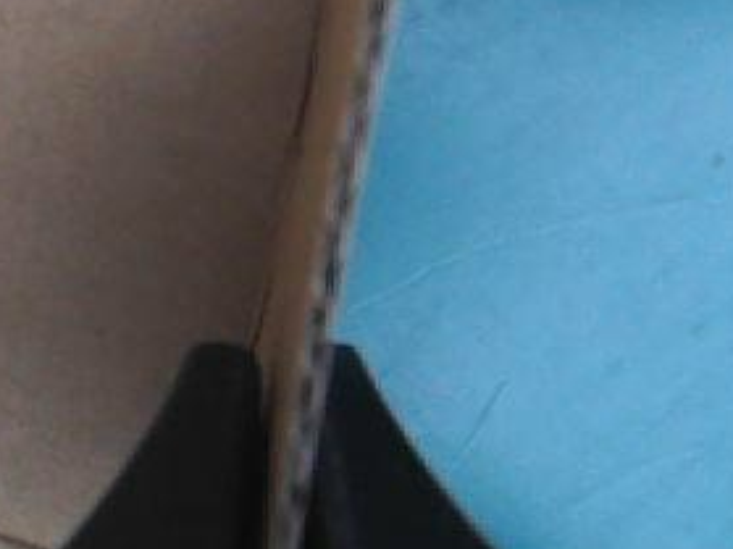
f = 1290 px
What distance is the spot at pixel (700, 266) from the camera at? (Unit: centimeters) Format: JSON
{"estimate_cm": 22.6}

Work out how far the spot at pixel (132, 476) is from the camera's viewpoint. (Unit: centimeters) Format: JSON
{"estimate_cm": 9.5}

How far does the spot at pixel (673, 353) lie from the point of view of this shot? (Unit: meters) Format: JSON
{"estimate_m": 0.229}

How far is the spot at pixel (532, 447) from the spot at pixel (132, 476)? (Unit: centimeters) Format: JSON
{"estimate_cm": 14.3}

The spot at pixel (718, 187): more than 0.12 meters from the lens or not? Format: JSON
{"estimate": true}

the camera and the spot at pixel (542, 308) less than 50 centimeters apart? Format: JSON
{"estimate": true}

